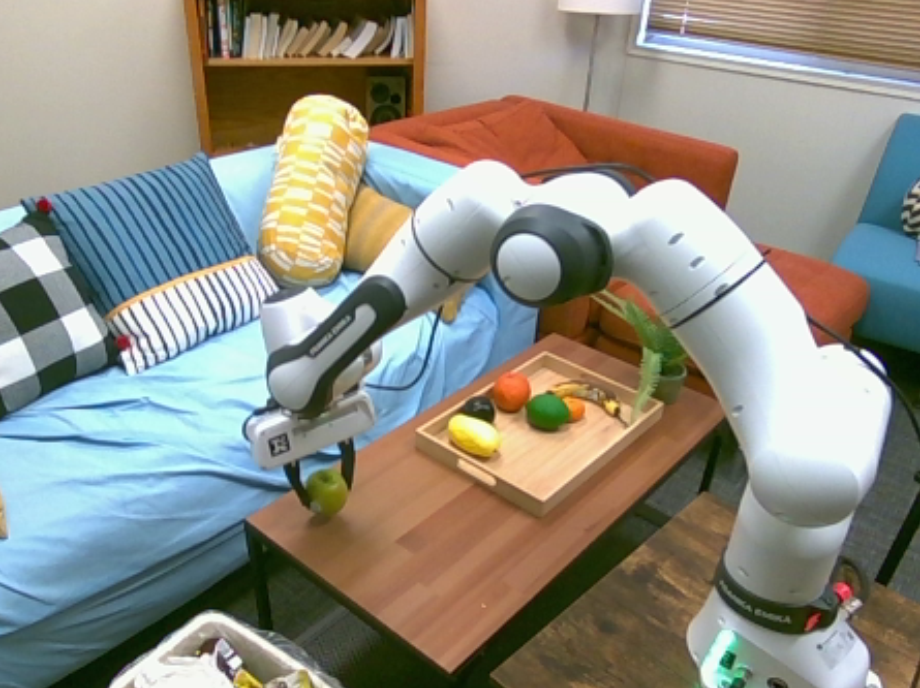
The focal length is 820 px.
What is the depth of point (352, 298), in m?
0.975
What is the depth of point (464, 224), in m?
0.897
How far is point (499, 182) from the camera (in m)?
0.878
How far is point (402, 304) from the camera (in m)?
0.958
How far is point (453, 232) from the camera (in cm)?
90.7
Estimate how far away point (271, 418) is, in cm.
121.7
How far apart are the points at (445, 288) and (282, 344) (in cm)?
29.7
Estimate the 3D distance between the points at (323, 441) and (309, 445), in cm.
2.4
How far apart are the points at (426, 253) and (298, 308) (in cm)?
26.6
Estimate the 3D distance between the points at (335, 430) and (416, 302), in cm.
36.2
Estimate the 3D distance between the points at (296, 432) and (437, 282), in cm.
39.3
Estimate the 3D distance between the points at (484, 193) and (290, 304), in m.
0.361
